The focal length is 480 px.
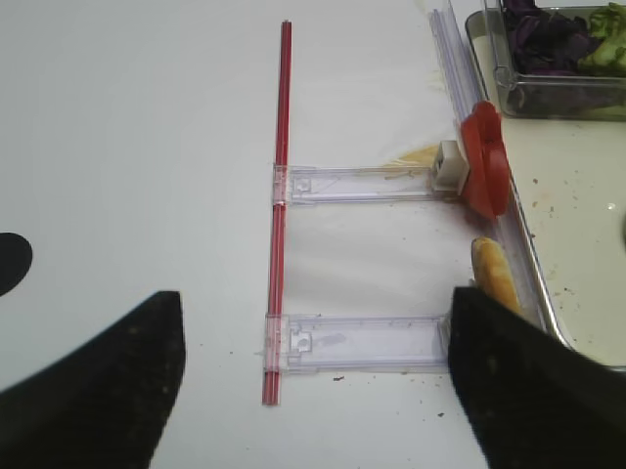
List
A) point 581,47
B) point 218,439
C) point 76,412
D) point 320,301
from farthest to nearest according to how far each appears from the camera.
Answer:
point 581,47 > point 320,301 > point 218,439 > point 76,412

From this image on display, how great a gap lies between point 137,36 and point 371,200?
12.79 inches

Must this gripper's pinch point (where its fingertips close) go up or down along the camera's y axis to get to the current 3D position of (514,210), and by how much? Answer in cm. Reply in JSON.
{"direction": "up", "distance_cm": 2.9}

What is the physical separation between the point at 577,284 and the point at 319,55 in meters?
0.320

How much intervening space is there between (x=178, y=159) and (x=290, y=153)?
9.9 cm

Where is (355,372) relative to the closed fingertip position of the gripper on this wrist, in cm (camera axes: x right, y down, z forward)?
(2.7, 7.9, 19.9)

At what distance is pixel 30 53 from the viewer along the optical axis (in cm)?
51.2

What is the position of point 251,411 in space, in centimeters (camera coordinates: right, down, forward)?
(-4.0, 12.8, 30.8)

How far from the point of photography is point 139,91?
1.562 ft

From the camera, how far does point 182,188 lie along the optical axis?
0.409m

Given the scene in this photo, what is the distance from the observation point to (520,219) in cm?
37.0

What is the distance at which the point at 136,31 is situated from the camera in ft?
1.733

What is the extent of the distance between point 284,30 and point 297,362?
357 millimetres

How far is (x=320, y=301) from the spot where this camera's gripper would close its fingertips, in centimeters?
23.0

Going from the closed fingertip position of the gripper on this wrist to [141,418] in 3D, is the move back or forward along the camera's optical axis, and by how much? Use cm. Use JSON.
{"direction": "back", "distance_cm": 2.6}

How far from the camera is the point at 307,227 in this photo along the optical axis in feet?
1.258

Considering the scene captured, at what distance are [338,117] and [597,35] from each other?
0.246 metres

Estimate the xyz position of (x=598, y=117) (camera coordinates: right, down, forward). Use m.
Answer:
(0.254, -0.084, 0.433)

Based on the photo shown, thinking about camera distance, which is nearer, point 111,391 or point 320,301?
point 111,391

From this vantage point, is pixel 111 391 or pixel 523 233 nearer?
pixel 111 391

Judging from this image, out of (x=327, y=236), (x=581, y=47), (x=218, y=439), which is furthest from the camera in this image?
(x=581, y=47)

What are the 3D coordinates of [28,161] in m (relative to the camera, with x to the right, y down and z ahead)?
(-0.253, -0.045, 0.429)

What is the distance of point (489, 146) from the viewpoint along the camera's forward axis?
0.346 m

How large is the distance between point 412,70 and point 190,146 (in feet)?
0.754

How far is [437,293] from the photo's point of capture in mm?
349

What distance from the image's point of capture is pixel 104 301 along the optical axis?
35.4cm

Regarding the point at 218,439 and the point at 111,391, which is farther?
the point at 218,439
